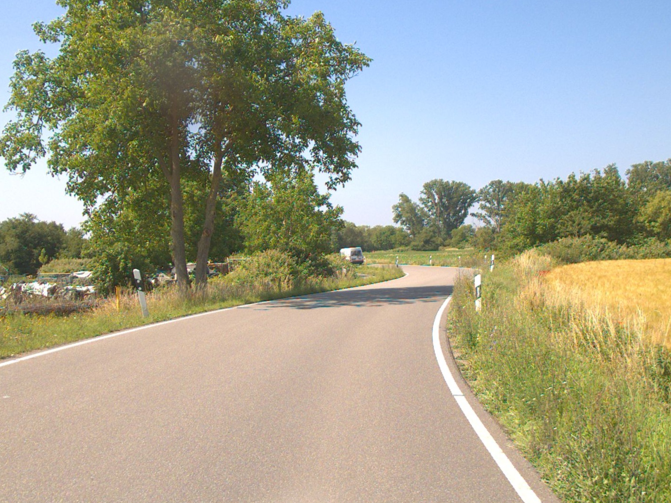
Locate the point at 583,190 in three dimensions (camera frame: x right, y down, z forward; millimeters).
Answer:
(19975, -4669, 61957)

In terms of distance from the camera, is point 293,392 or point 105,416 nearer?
point 105,416

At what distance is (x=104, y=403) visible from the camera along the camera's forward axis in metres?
7.44

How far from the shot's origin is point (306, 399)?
7.92m

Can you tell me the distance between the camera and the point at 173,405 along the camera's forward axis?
745cm

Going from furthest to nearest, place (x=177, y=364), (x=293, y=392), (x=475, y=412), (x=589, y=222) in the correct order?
1. (x=589, y=222)
2. (x=177, y=364)
3. (x=293, y=392)
4. (x=475, y=412)

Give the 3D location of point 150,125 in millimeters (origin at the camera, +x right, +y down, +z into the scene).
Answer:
(-6180, -4026, 25498)

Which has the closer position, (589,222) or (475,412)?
(475,412)

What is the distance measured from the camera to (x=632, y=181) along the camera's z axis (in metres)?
65.3

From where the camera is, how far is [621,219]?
6124 cm

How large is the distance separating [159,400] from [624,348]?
19.4 feet

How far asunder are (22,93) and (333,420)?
2130cm

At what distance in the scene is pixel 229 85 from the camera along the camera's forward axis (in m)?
23.9

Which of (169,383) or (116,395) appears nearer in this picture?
(116,395)

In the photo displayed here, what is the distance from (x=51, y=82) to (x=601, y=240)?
132 ft

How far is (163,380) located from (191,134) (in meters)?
20.2

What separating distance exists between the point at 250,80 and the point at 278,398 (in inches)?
666

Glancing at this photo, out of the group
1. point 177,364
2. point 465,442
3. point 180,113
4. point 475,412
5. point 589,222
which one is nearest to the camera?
point 465,442

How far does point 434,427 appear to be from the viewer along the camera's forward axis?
694cm

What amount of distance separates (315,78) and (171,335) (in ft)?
44.9

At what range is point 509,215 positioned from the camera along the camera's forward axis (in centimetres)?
6792

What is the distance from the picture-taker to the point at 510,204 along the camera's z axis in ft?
213

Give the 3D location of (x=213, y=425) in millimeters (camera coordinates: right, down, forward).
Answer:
(-1073, 1464, 6746)
